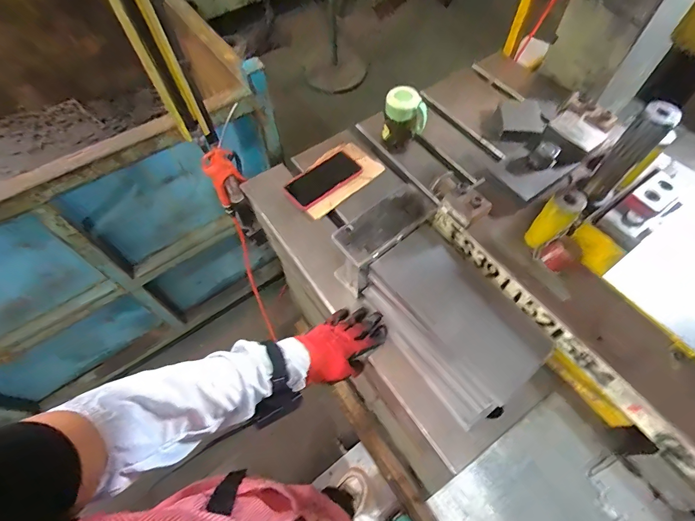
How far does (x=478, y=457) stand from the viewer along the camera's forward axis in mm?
538

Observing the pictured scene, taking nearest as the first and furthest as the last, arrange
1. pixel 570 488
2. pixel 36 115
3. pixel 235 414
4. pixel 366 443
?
1. pixel 235 414
2. pixel 570 488
3. pixel 366 443
4. pixel 36 115

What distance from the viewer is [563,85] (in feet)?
2.89

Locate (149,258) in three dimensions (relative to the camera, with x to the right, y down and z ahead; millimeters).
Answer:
(-641, -5, 1197)

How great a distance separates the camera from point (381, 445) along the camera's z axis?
1.26 m

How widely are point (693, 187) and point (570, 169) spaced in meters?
0.16

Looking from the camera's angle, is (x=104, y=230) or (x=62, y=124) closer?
(x=104, y=230)

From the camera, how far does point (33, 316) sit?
1077mm

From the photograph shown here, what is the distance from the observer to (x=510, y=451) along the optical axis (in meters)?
0.54

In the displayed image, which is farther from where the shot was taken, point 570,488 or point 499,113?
point 499,113

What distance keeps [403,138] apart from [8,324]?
1202mm

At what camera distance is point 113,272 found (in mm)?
1130

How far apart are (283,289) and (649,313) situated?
59.34 inches

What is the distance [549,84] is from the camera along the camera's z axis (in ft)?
2.96

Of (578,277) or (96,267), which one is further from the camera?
(96,267)

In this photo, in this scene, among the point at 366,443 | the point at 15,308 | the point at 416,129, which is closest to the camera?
the point at 416,129

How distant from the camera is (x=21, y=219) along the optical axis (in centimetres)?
84.9

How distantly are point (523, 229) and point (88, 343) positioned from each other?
1.40 metres

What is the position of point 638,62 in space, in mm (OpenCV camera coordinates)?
(694, -472, 881)

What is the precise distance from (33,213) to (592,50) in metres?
1.30

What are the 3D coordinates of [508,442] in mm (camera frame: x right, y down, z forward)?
(237, 269, 547)

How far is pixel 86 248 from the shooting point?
3.328 ft

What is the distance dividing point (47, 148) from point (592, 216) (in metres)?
1.86
